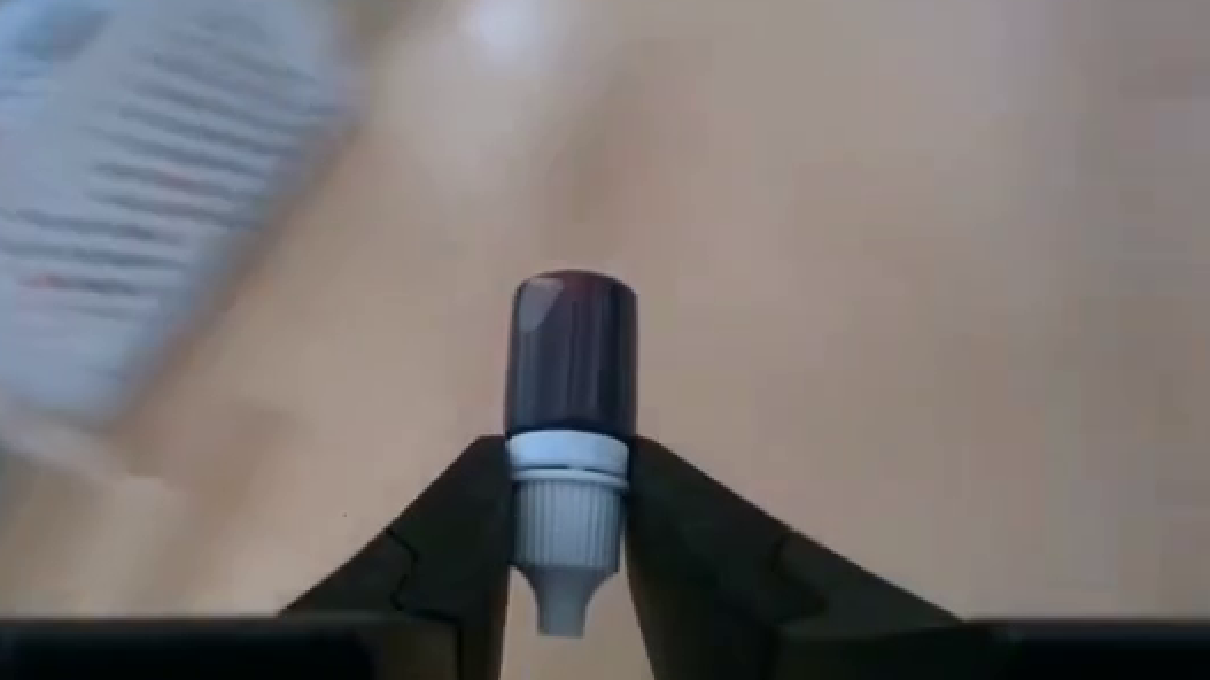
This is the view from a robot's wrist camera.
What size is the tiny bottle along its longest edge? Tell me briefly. close to 4.7 centimeters
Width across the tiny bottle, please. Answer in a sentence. It's about 1.5 centimeters across.
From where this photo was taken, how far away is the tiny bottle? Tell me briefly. 9.6 centimeters or so.
